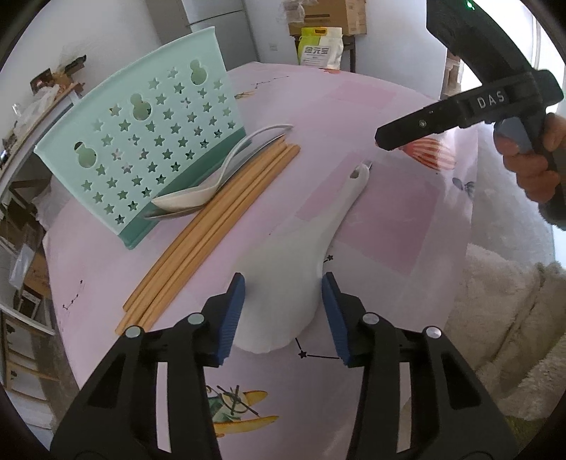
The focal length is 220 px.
How much farther away does point (x=263, y=147) sit than point (x=159, y=164)?
Approximately 5.8 cm.
Need to know the nearer one: point (x=153, y=64) or point (x=219, y=322).
Point (x=219, y=322).
Which is the far one, point (x=224, y=300) or point (x=406, y=210)?
Point (x=406, y=210).
What's the camera depth reading for point (x=418, y=238)?
Approximately 14.4 cm.
need distance point (x=406, y=210) to point (x=153, y=64)
Approximately 23.5 cm.
